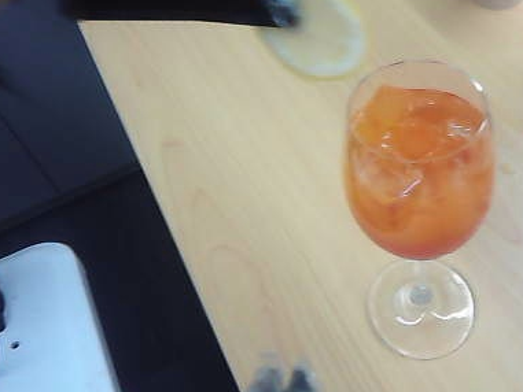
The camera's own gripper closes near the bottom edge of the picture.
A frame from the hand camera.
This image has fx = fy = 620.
Query: Are my fingertips within 77 mm of the goblet at x=419, y=172?
Result: no
